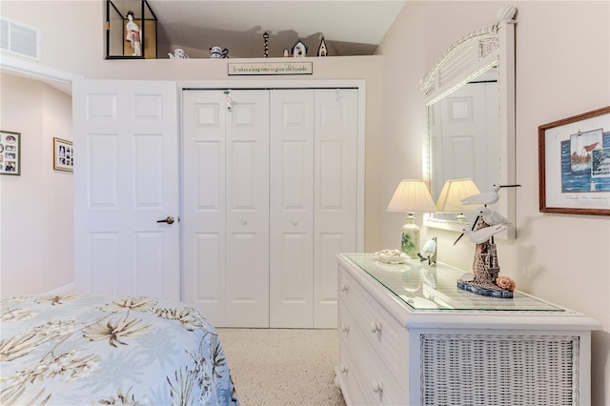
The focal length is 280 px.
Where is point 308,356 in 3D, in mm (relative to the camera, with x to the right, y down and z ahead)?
(25, 1135, 2086)

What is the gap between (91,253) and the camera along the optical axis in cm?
237

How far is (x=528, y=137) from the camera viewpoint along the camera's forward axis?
102 centimetres

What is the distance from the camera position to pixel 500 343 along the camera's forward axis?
2.63ft

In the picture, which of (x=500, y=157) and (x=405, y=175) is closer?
(x=500, y=157)

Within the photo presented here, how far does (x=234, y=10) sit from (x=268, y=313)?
2592 millimetres

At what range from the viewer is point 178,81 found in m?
2.48

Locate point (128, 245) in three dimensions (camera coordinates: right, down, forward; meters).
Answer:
(-1.49, 0.36, 2.39)

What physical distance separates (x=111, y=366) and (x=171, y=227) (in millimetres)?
1830

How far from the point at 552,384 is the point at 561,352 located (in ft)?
0.32

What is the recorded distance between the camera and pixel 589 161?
2.62ft

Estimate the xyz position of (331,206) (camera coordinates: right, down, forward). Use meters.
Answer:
(0.24, 0.03, 2.56)

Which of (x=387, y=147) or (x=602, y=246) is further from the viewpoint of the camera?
(x=387, y=147)

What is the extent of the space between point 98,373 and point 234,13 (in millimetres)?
2585

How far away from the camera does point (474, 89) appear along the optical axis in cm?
129

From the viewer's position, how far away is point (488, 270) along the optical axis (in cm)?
99

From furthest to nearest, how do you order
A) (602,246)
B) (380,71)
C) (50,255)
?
(50,255) > (380,71) > (602,246)

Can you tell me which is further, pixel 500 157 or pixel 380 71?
pixel 380 71

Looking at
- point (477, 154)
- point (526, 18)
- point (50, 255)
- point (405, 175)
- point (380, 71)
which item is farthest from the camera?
point (50, 255)

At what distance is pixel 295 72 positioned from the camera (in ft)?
8.24

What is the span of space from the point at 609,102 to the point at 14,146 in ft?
14.4

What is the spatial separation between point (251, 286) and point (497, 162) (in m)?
2.12

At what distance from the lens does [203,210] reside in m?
2.55
